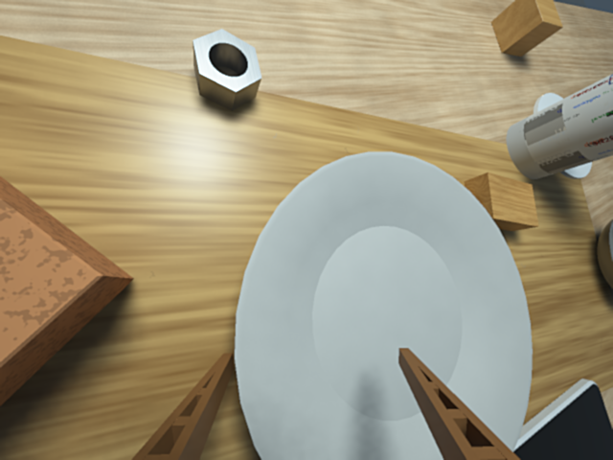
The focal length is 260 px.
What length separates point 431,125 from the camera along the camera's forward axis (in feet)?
0.712

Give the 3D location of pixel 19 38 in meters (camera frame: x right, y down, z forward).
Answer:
(-0.131, -0.087, 0.119)

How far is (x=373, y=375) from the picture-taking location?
149 mm

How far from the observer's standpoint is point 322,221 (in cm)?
14.7

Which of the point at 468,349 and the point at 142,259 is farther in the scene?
the point at 468,349

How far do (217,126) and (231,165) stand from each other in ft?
0.076

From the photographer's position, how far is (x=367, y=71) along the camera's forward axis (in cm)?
20.0

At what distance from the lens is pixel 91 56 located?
12.9 centimetres

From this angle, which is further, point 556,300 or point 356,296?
point 556,300

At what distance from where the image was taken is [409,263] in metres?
0.175

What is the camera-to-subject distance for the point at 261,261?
0.394 feet

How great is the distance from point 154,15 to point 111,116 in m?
0.067

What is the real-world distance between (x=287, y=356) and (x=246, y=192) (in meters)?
0.088

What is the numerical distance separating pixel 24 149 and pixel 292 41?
160 mm

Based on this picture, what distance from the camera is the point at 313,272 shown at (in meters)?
0.145

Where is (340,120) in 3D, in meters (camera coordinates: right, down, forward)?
(0.024, -0.076, 0.181)

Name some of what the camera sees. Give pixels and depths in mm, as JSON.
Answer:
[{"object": "block", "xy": [505, 200], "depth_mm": 202}, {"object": "plate", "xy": [370, 297], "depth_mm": 158}, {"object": "nut", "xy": [230, 58], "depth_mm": 150}]

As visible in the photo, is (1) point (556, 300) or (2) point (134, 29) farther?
(1) point (556, 300)
